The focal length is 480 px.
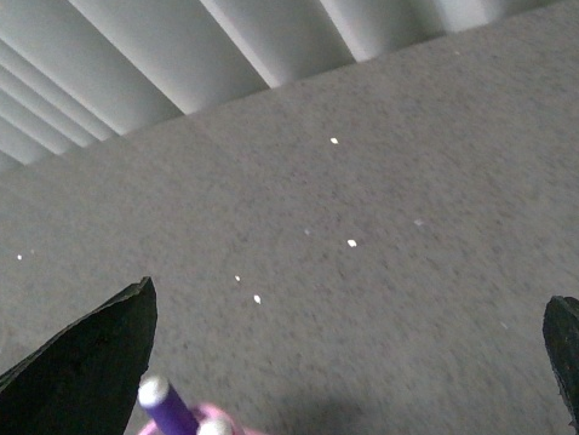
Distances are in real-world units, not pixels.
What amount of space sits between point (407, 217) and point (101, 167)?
47.2cm

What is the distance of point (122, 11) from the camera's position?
50.6 centimetres

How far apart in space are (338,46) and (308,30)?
37mm

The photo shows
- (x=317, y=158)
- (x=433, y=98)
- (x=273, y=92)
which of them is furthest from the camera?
(x=273, y=92)

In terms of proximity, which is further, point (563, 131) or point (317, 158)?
point (317, 158)

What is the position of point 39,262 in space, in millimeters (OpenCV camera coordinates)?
(-312, 55, 619)

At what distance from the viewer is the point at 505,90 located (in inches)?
14.20

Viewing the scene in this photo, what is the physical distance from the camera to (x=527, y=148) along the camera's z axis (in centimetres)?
32.4

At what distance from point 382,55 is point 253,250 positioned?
9.05 inches

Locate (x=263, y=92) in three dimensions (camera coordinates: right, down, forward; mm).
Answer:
(-29, -143, 547)

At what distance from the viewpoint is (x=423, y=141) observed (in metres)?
0.379

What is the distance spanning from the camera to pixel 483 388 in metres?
0.261

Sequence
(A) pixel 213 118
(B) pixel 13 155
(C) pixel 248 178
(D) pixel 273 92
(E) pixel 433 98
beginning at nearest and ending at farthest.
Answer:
(E) pixel 433 98, (C) pixel 248 178, (D) pixel 273 92, (A) pixel 213 118, (B) pixel 13 155

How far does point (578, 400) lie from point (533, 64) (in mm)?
339

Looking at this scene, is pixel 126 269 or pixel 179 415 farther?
pixel 126 269

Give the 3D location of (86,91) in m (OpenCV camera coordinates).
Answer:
(-0.261, -0.163, 0.625)

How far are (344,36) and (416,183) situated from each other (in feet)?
0.645

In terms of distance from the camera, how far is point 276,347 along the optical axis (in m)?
0.351

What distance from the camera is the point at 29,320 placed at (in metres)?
0.558

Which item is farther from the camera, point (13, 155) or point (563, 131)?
point (13, 155)

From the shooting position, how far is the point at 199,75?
0.576m

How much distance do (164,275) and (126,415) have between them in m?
0.387

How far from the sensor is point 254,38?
49.7 cm
